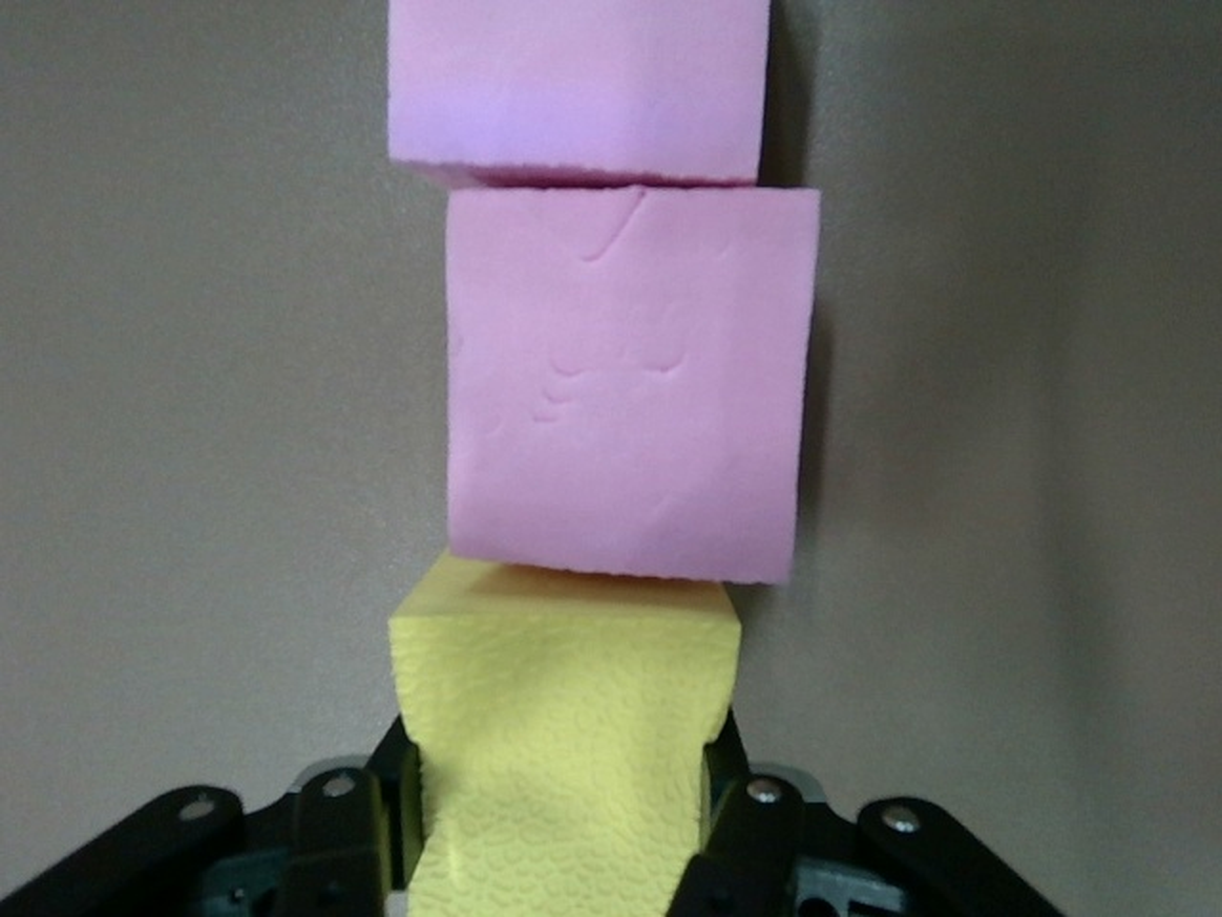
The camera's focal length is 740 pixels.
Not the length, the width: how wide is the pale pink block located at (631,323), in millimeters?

57 mm

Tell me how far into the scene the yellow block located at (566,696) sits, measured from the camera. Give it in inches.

4.9 in

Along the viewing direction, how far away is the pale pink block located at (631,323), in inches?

4.7 in

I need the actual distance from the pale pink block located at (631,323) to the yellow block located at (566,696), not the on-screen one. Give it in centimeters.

6.3 cm

